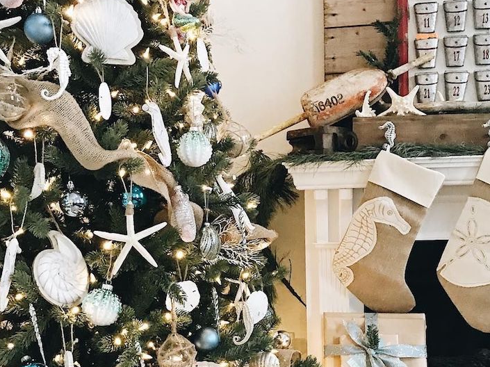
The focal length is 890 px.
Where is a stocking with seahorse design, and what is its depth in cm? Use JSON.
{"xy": [386, 232], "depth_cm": 234.1}
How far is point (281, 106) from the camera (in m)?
2.73
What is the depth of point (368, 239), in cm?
235.7
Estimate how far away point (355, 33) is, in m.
2.59
